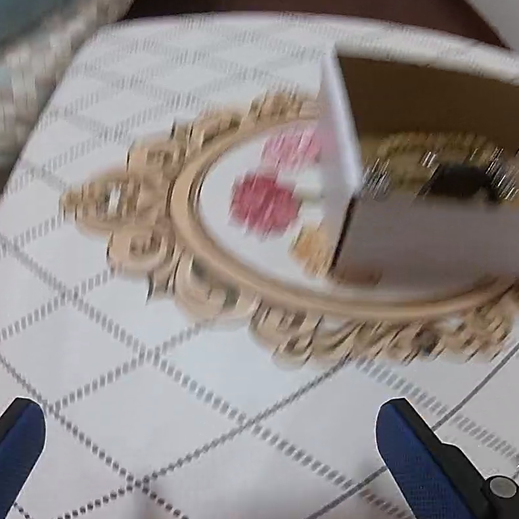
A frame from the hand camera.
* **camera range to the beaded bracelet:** 198 mm.
